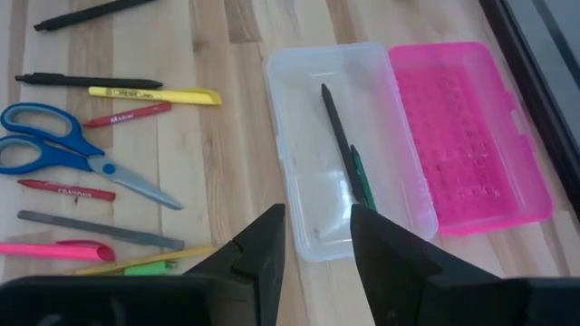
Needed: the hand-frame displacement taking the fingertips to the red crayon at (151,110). Left 158 mm, up 1 mm, forward 216 mm.
